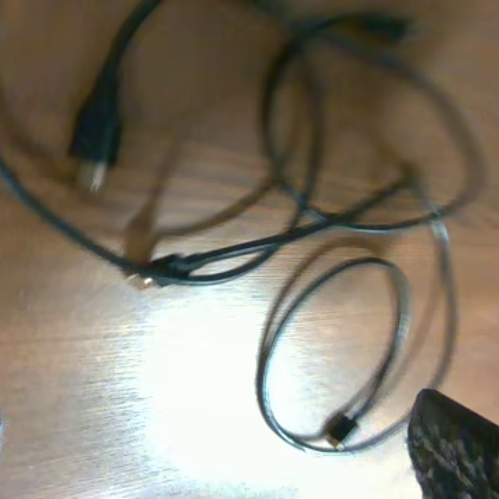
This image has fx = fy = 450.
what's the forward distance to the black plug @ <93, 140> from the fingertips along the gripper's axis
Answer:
~15.3 centimeters
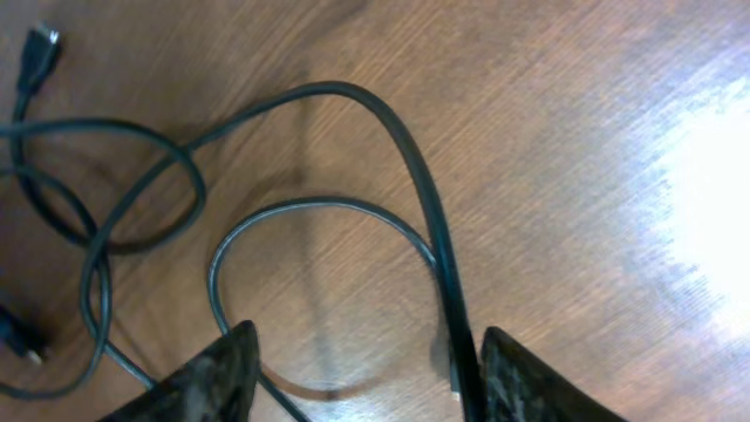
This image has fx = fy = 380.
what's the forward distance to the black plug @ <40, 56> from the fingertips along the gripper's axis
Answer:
~15.9 centimeters
